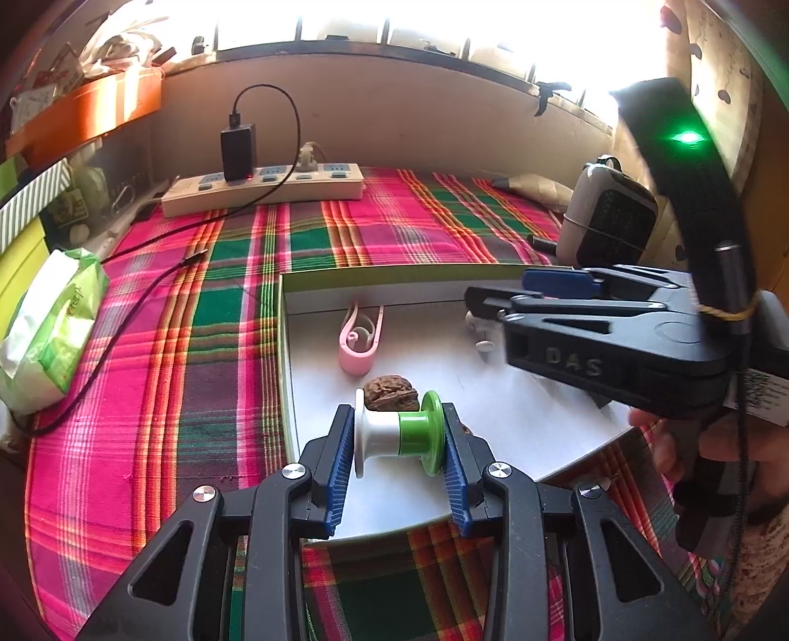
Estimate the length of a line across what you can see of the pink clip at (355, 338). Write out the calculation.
True size ≈ 2.2 cm
Opposite edges: (339, 336), (378, 342)
Size in the image = √((378 - 339)² + (342 - 336)²) = 39 px
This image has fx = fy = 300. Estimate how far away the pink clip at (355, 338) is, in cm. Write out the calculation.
Distance = focal length · true size / size in the image = 300 · 2.2 / 39 = 16.9 cm
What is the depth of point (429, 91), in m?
0.382
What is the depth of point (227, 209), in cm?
29.4
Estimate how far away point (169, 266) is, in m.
0.215
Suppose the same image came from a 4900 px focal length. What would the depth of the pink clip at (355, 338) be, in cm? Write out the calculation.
Distance = focal length · true size / size in the image = 4900 · 2.2 / 39 = 276.4 cm
